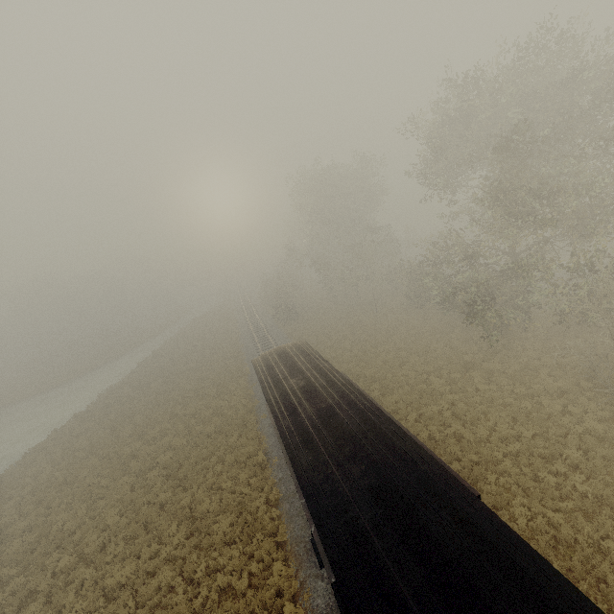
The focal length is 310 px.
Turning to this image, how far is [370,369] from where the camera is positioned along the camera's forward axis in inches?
931

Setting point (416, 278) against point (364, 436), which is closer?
point (364, 436)

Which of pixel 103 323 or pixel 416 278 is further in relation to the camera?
pixel 103 323

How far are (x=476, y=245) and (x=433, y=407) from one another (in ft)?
44.9

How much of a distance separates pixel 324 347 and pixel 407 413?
13347 millimetres

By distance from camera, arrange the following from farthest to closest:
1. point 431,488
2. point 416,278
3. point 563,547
point 416,278 > point 563,547 > point 431,488

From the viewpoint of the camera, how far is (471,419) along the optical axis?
1587 cm

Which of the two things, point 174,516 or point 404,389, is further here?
point 404,389

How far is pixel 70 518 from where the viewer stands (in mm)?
17297

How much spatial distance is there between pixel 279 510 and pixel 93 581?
327 inches

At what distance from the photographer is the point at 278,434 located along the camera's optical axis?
10875 mm

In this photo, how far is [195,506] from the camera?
1580cm

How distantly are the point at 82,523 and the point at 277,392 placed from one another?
1409 centimetres

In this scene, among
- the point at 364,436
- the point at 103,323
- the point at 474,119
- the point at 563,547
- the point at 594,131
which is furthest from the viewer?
the point at 103,323

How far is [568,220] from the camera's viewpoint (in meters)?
16.1

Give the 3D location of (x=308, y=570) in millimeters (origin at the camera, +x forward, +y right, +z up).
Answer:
(11055, 52, -9483)

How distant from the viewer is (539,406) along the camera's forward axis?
15672 millimetres

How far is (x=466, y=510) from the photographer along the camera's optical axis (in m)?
6.42

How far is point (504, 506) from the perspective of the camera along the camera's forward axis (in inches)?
461
